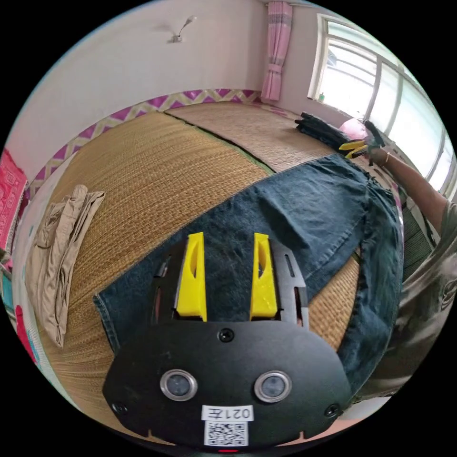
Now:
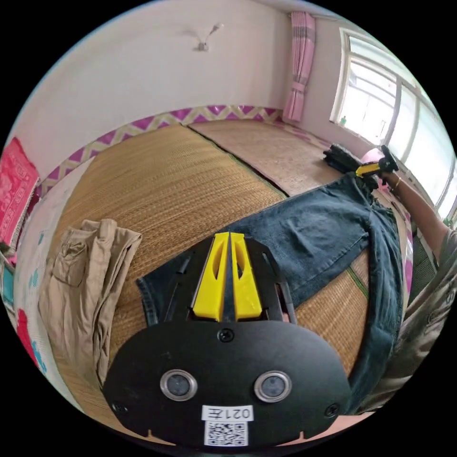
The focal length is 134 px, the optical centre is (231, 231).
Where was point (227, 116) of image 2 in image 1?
[203, 100]
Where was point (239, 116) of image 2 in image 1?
[215, 99]
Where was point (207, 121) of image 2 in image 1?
[183, 106]
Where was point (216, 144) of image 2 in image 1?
[186, 122]
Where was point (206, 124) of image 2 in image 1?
[183, 109]
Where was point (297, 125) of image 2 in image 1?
[276, 105]
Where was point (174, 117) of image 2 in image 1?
[151, 105]
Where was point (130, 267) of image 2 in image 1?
[93, 220]
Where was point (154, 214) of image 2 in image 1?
[119, 178]
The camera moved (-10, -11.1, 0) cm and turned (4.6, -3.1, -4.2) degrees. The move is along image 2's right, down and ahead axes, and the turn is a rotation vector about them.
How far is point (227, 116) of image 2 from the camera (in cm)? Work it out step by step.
Same point in image 1: (203, 100)
Lens distortion: too large to triangulate
Estimated depth ≈ 121.9 cm
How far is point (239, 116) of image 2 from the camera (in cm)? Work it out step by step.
Same point in image 1: (215, 99)
Lens distortion: too large to triangulate
Estimated depth ≈ 127.0 cm
